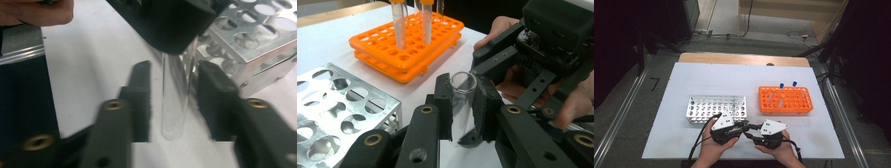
> what is distance of the spot at pixel [220, 114] to the camera
[millimeters]
77
> In three-dimensional space, how far apart are the spot at pixel [164, 124] and the spot at pixel [37, 156] in millimeters?
120
> Which of the spot at pixel [280, 75] and the spot at pixel [138, 38] is at the front, depth-wise?
spot at pixel [280, 75]
